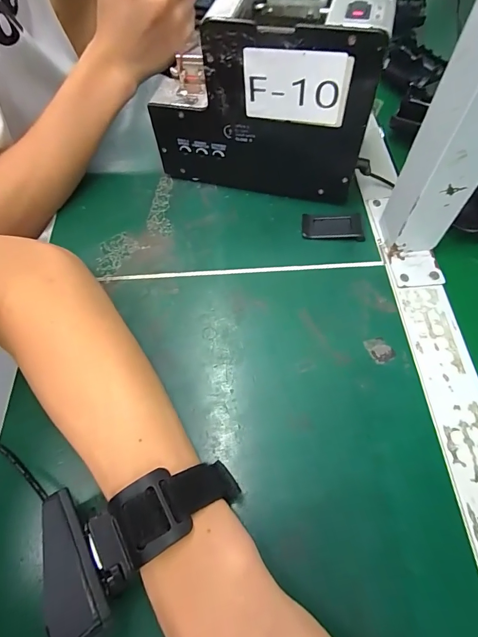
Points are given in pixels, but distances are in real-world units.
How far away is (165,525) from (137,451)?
3.9cm

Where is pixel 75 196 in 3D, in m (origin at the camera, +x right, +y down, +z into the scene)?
(-0.164, -0.123, 0.365)

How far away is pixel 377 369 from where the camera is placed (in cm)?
27.9

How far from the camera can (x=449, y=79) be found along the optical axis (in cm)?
21.7

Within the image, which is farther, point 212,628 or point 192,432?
point 192,432

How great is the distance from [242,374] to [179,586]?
0.433ft

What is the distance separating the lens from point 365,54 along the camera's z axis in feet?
0.765

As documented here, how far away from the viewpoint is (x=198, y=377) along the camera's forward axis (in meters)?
0.277

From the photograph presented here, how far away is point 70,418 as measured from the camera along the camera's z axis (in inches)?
8.71

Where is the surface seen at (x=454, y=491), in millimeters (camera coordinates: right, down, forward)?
(133, 106, 242)

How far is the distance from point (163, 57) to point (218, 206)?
145 millimetres

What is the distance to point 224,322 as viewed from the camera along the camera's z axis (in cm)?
29.8

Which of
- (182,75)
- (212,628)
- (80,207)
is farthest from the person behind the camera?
(80,207)

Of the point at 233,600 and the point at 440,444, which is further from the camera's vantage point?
the point at 440,444

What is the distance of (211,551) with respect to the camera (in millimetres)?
192

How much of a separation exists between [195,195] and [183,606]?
31.3 centimetres

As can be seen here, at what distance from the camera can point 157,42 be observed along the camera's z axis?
0.322 metres

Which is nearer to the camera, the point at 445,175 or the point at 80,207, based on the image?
the point at 445,175

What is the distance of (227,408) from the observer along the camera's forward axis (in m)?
0.268

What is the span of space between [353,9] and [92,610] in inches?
14.44

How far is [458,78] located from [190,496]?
27.4 centimetres

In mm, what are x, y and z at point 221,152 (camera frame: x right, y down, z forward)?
(-16, -151, 328)

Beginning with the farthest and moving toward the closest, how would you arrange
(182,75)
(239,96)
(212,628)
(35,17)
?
(35,17) > (182,75) > (239,96) > (212,628)
